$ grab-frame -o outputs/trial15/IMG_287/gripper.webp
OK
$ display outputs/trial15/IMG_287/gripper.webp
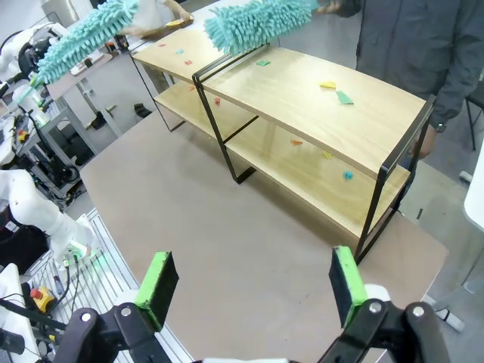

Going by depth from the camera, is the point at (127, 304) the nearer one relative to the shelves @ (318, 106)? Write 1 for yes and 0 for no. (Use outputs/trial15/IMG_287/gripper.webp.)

1

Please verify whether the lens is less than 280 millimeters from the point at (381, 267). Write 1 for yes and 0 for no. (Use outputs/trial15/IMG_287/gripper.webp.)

0

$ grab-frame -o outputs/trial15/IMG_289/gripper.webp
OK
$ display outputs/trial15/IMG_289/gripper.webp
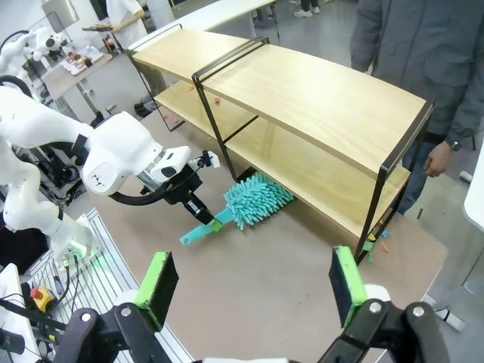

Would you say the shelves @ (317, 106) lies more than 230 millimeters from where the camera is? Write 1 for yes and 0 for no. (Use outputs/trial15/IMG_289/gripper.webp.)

1

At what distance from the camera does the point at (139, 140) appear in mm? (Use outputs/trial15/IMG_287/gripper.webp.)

Looks like 1039 millimeters.

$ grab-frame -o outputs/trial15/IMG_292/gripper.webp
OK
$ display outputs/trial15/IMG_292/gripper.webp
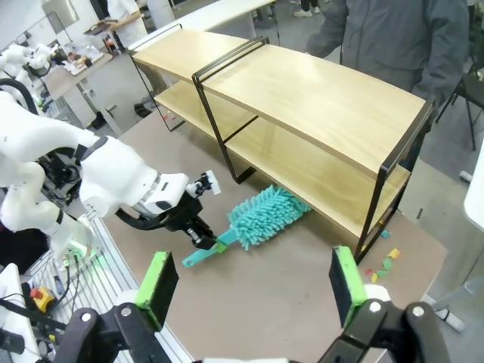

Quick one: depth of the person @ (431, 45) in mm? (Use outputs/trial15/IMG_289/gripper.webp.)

Depth: 480 millimeters.

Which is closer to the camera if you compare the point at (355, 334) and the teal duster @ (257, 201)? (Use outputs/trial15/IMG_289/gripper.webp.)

The point at (355, 334) sits closer.

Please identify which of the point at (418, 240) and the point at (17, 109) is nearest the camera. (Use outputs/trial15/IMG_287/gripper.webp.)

Going with the point at (418, 240).

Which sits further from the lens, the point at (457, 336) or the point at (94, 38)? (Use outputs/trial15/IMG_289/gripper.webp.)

Probably the point at (94, 38).

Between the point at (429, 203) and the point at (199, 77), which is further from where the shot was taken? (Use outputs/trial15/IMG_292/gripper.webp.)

The point at (429, 203) is deeper.

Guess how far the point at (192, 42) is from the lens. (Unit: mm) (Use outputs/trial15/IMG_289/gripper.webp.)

About 692 millimeters from the camera.

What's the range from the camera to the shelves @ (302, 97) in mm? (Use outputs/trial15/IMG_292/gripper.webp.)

Looks like 438 millimeters.

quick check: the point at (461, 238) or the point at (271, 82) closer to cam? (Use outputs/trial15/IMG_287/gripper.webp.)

The point at (271, 82) is the nearer one.

